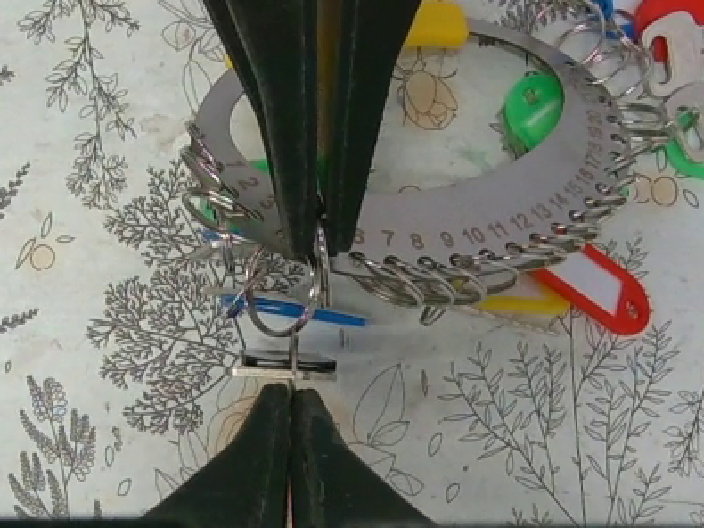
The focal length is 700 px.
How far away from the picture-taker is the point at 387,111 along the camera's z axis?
0.219 m

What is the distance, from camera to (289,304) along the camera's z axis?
0.645 feet

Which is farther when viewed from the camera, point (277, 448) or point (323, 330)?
point (323, 330)

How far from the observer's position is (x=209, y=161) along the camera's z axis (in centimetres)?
15.9

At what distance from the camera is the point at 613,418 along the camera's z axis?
219 millimetres

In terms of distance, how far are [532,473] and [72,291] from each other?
149 mm

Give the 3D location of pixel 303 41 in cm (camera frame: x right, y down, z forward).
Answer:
(-0.7, -3.2, 10.5)

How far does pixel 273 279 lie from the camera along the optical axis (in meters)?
0.196

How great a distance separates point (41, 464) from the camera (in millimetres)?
192

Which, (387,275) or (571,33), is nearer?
(387,275)

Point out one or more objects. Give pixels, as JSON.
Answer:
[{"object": "keyring", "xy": [521, 231]}]

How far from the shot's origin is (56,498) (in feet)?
0.627

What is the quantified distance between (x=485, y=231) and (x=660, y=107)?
9.7cm

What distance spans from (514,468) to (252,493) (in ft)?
0.476

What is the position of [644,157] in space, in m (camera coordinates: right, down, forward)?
(0.092, -0.033, 0.230)

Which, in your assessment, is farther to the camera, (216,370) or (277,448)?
(216,370)

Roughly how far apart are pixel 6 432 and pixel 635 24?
0.746ft

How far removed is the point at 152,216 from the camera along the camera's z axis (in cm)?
20.5
